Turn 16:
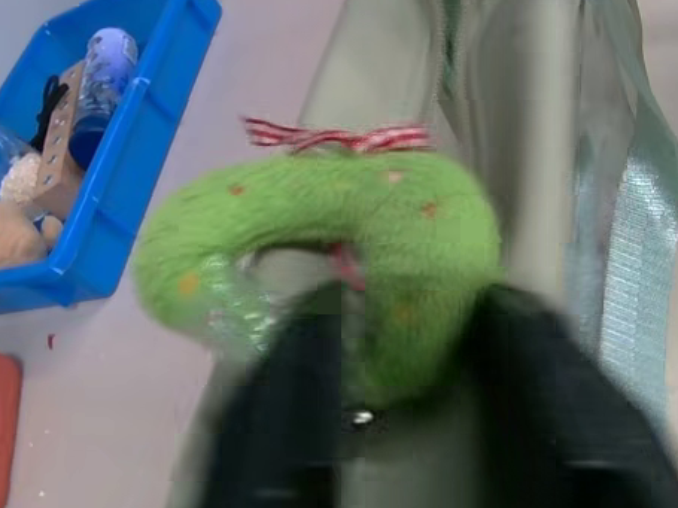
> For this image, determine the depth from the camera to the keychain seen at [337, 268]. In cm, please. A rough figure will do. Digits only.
11
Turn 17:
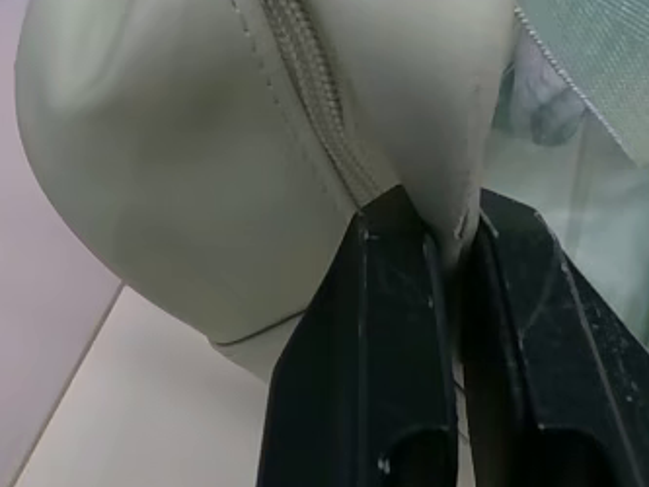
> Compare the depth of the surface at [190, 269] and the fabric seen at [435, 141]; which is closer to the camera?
fabric seen at [435, 141]
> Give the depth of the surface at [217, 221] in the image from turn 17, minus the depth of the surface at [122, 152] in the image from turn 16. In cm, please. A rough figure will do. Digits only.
-34
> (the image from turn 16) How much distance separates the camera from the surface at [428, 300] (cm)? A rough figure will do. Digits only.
9
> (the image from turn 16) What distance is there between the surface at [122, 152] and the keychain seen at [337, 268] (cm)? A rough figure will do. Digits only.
40
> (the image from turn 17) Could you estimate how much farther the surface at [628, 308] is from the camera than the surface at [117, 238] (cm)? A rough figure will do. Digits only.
7
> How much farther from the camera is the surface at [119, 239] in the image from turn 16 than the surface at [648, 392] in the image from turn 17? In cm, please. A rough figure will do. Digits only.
38
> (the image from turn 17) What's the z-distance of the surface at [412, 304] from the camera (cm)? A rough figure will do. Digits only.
7
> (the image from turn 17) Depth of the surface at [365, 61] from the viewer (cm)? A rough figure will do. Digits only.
8
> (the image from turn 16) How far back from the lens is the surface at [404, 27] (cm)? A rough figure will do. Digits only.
17
